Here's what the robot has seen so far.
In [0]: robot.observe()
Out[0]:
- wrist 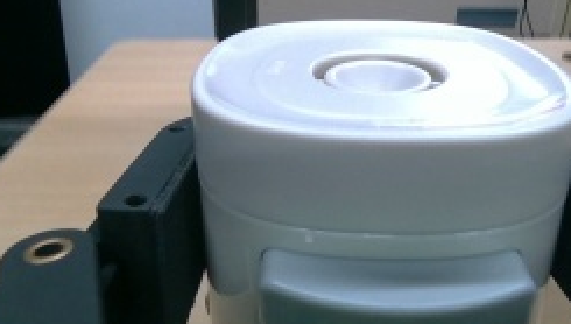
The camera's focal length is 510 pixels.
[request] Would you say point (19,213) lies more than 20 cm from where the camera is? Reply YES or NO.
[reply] YES
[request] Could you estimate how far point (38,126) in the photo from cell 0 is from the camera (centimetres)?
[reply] About 43.2 cm
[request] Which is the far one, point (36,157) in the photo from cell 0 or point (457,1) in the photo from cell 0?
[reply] Point (457,1) in the photo from cell 0
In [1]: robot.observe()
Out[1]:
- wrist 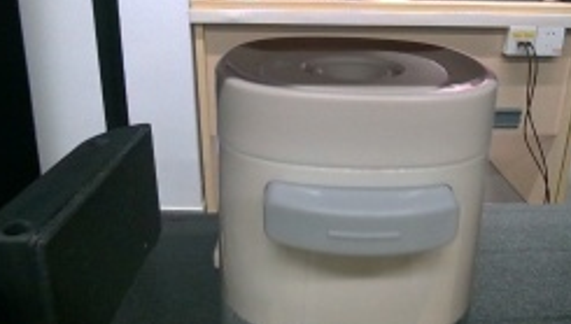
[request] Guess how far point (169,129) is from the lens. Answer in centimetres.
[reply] About 159.8 cm
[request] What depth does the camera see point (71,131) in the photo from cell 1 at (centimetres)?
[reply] About 158.5 cm
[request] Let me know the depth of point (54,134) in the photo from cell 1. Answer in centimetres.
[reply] About 158.4 cm
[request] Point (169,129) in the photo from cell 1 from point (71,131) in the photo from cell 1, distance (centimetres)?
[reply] About 29.4 cm
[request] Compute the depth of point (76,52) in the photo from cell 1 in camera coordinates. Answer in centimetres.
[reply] About 149.5 cm
